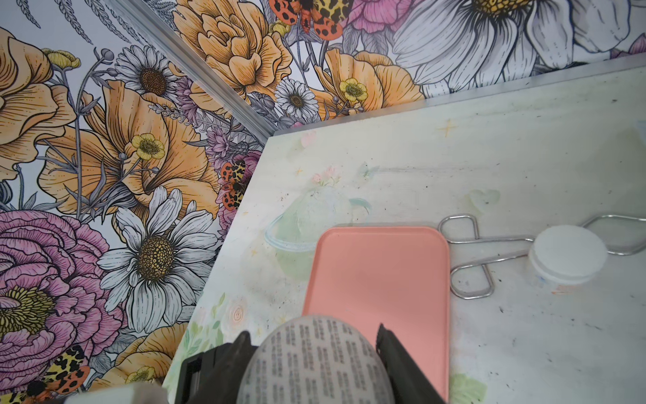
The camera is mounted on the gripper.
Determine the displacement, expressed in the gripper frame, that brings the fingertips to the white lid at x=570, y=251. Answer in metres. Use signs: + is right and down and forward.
[0.212, 0.025, 0.095]
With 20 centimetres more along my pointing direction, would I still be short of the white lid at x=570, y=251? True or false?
false
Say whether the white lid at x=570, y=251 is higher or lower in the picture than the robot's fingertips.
higher
